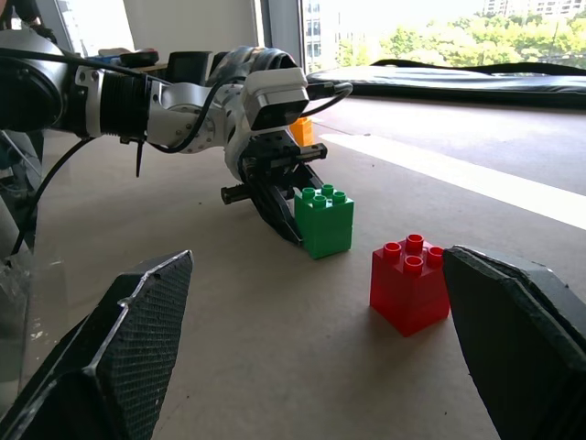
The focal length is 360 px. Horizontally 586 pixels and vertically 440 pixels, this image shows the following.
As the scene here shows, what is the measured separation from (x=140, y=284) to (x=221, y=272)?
0.176 meters

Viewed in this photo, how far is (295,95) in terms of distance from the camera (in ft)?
0.878

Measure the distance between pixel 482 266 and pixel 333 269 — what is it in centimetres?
16.5

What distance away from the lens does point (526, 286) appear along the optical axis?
70 mm

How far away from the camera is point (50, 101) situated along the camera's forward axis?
0.946 ft

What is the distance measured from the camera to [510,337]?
0.069 m

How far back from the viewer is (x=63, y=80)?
298mm

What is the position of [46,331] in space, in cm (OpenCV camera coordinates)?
(-13.9, 6.5, 20.9)

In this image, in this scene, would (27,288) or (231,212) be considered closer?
(27,288)

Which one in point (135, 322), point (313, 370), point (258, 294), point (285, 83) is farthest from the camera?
point (285, 83)

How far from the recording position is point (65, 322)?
216 mm

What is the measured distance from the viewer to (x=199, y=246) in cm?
28.1

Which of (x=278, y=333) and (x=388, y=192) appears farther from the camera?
(x=388, y=192)

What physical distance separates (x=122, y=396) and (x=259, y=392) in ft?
0.377

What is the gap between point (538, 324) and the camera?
0.062 metres

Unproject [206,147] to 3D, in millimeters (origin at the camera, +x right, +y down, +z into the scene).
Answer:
(-81, -73, 370)

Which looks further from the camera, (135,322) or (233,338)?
(233,338)

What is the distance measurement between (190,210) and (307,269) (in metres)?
0.142

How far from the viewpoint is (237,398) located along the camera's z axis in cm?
16.3

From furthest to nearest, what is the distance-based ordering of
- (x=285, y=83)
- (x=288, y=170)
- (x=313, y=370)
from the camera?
(x=288, y=170), (x=285, y=83), (x=313, y=370)

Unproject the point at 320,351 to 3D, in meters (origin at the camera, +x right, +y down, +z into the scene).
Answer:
(0.017, 0.067, 0.183)

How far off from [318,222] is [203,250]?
0.091 m

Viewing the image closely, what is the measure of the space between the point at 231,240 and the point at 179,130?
13.3 centimetres
